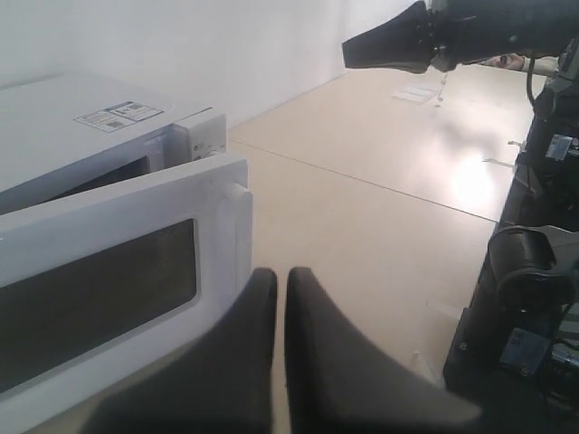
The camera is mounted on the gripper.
The camera sees the spot at pixel column 185, row 262 at a depth of 51.3 cm.
The black mount at pixel column 525, row 271 lies at roughly 46.6 cm from the camera.
Measured from the camera, the farther of the spot at pixel column 158, row 152 and the spot at pixel column 468, row 230 is the spot at pixel column 468, row 230.
The image puts the spot at pixel column 553, row 313 at a depth of 49.4 cm.
distance from the black mount at pixel column 525, row 271 to the spot at pixel column 278, row 146 is roughly 72.8 cm
Seen from the camera, of the spot at pixel column 122, row 284 and the spot at pixel column 278, row 146 the further one is the spot at pixel column 278, row 146.
Measured from the camera, the spot at pixel column 51, row 284 is 40.7 cm away.
